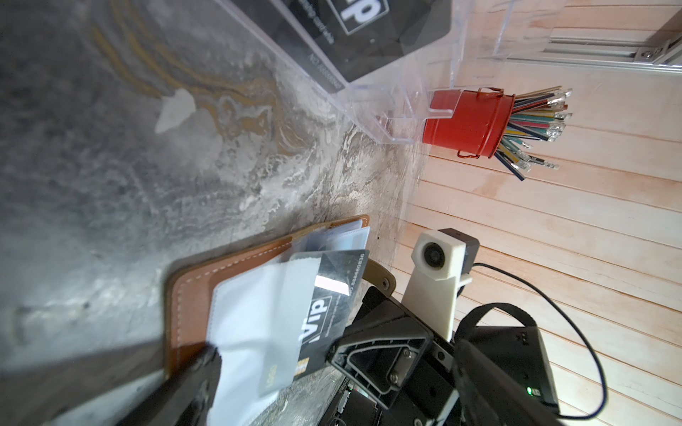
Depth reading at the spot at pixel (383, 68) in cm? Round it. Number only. 11
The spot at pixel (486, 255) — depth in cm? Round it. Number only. 64
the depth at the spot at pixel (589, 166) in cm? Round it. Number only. 55
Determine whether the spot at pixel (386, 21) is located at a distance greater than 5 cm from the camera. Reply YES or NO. YES.
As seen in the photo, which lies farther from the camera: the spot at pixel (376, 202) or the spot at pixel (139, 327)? spot at pixel (376, 202)
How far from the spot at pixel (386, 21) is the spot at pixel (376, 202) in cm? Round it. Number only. 20
